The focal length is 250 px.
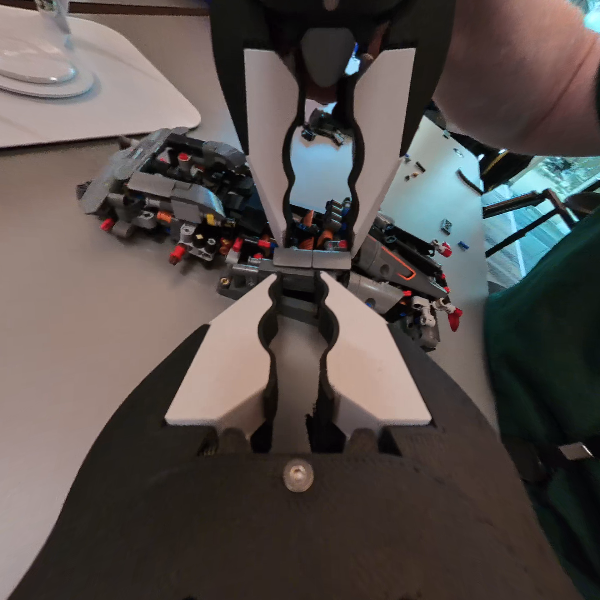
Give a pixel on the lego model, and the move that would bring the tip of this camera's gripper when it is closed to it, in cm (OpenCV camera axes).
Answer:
[194,207], offset (-6.3, -4.0, -0.1)

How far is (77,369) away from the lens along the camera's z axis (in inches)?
5.01

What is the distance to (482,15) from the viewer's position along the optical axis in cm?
18.6

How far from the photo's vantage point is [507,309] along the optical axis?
0.885ft

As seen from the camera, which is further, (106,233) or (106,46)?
(106,46)

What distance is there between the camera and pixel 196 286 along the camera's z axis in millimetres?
175

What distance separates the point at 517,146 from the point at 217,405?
39.7cm

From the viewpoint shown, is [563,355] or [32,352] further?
[563,355]

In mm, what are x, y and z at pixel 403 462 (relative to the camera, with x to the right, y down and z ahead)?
(21, 33, 51)

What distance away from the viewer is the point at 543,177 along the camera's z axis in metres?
3.493

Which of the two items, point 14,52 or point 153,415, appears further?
point 14,52

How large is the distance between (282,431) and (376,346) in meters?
0.101

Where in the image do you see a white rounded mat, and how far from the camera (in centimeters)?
(113, 97), 22.5 centimeters

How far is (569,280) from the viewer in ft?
0.726

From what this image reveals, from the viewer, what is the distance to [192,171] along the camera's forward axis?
0.175m

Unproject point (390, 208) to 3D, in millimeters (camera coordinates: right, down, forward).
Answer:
(124, -125, 345)

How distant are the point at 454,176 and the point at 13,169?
0.648m

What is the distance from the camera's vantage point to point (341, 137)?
37.1cm

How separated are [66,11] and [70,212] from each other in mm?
218
